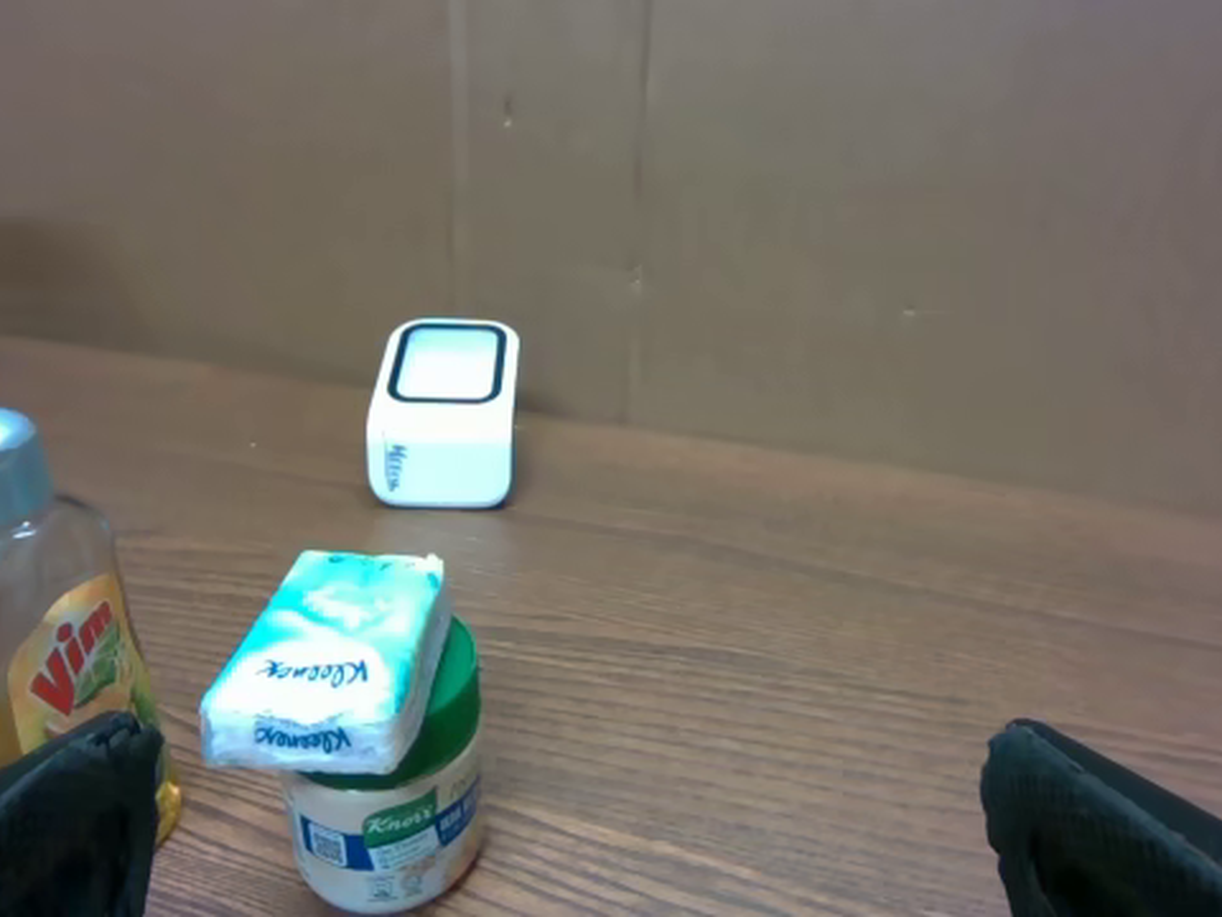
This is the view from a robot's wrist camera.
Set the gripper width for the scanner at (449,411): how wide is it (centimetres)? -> 8.9
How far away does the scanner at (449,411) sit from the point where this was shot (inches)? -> 20.1
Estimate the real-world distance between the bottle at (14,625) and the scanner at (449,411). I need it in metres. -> 0.297
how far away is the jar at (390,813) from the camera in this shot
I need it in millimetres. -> 248
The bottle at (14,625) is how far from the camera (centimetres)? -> 23.5
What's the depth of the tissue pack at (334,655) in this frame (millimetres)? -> 222
